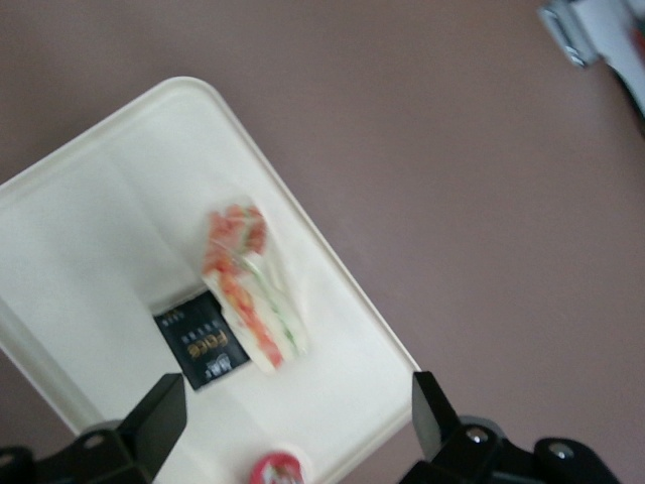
Query: How far back from the lens is the sandwich?
Result: The sandwich sits about 13.3 in away.
Query: what's the real distance the point at (234, 250) to the point at (314, 401)
Result: My estimate is 6.3 in.
Query: What depth would a depth sensor at the camera report for the tray at pixel (101, 221)?
Result: Approximately 13.2 in.
Query: Find a small black packet. Give the pixel, then the depth in inches.
Result: (202, 346), 12.8 in
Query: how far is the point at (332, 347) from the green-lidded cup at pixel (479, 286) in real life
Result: I don't see a green-lidded cup.
